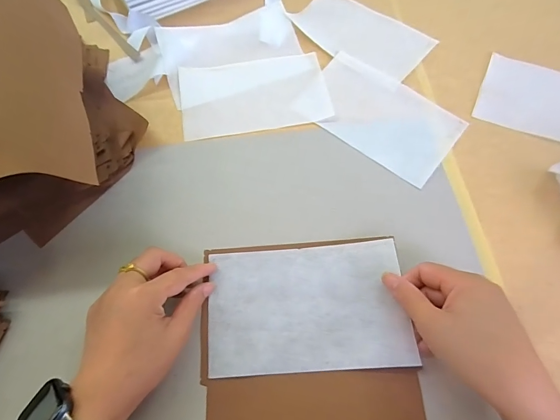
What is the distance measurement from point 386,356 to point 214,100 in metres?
0.335

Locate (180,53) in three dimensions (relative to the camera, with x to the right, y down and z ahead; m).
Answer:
(-0.128, -0.199, 0.416)

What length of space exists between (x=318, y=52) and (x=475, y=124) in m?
0.210

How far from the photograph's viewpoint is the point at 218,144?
1.270 feet

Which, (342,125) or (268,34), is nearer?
(342,125)

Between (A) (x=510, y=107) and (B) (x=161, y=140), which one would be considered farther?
(A) (x=510, y=107)

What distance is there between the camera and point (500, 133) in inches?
15.28

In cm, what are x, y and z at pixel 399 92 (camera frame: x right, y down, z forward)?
(14.3, -14.1, 40.6)

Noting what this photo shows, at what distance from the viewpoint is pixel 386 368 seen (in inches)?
11.34

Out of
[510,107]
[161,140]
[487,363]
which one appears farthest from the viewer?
[510,107]

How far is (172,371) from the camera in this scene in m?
0.286

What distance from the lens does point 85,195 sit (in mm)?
344

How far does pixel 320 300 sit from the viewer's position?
0.312 metres

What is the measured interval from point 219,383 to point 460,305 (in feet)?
0.667

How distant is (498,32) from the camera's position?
0.457 metres

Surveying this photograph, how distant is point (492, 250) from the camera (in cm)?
33.4

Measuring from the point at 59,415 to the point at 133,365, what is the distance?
0.051 metres

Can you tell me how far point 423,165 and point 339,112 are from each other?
111 mm

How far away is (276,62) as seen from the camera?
1.430 feet

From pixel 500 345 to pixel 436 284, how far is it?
63 mm

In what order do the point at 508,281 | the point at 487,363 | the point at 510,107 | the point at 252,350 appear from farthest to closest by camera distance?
1. the point at 510,107
2. the point at 508,281
3. the point at 252,350
4. the point at 487,363

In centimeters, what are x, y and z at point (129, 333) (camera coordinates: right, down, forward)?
(-11.0, 9.0, 23.6)

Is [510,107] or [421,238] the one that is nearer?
[421,238]
